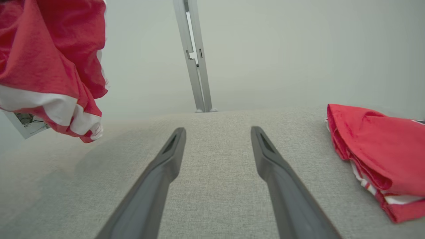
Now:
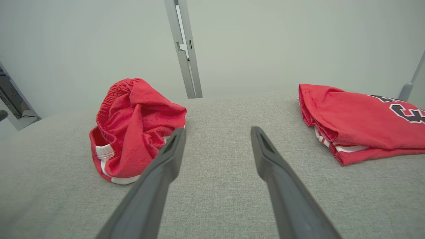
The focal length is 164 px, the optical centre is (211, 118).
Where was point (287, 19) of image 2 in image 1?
[307, 26]
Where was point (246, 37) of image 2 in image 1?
[261, 46]
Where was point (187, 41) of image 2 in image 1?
[197, 49]
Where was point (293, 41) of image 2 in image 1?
[313, 51]
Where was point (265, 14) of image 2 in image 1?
[282, 21]
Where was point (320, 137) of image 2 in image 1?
[364, 181]
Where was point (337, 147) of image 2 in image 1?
[387, 197]
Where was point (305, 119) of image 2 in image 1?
[339, 150]
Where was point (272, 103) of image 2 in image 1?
[293, 124]
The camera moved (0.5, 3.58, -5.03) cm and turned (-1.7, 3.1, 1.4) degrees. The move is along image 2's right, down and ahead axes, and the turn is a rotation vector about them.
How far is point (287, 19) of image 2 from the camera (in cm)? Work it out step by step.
In image 1: (307, 26)
Lens distortion: small
With the camera's turn undone = (307, 26) rotated by (1.7, -3.1, -1.4) degrees = (295, 20)
Parallax in x = 295 - 287 = 8 px, too small to triangulate
Depth ≈ 61.4 cm
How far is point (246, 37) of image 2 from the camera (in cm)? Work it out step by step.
In image 1: (261, 46)
Lens distortion: small
With the camera's turn undone = (261, 46) rotated by (1.7, -3.1, -1.4) degrees = (250, 40)
Parallax in x = 250 - 246 = 4 px, too small to triangulate
Depth ≈ 66.1 cm
